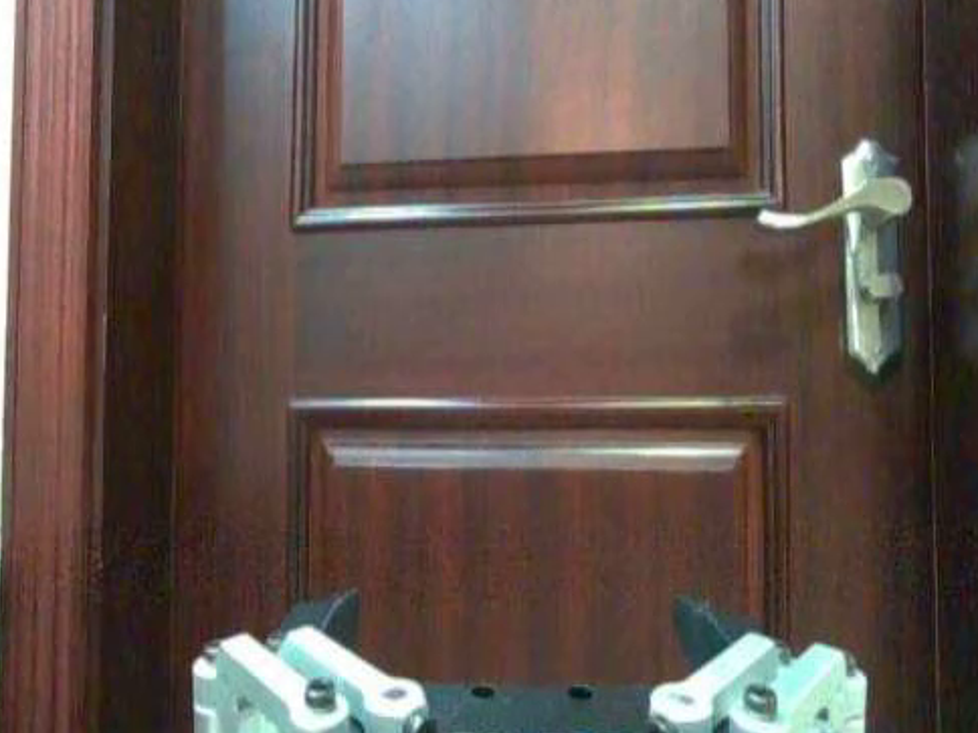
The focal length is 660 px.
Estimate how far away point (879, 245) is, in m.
0.546
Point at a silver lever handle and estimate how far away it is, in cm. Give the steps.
Location: (886, 194)
Endpoints: (763, 224), (911, 191)
Size in the image = √((911 − 763)² + (224 − 191)²) = 152 px
Real size ≈ 11.6 cm
Depth = focal length × real size ÷ size in the image = 660 × 11.6 ÷ 152 = 50.4 cm
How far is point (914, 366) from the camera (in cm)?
55.1
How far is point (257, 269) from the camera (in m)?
0.630
